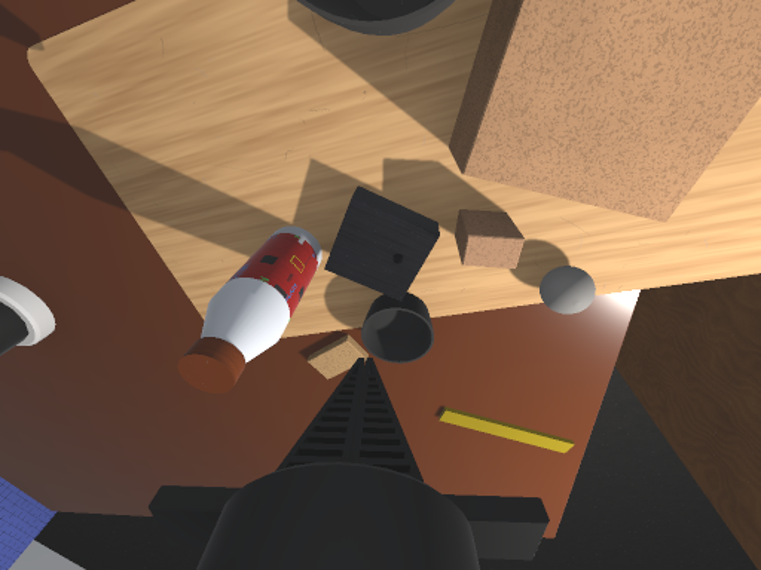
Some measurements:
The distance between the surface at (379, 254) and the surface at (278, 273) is 7.9 centimetres.
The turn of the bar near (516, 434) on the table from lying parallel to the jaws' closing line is 16 deg.
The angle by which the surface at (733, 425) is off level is 90 deg.
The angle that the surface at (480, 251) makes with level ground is 0 deg.
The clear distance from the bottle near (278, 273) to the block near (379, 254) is 0.9 centimetres.
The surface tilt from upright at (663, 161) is 90 deg.
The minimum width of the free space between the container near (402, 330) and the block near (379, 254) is 0.5 centimetres.
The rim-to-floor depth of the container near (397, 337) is 2.9 centimetres.
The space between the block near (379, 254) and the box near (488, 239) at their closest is 1.5 centimetres.
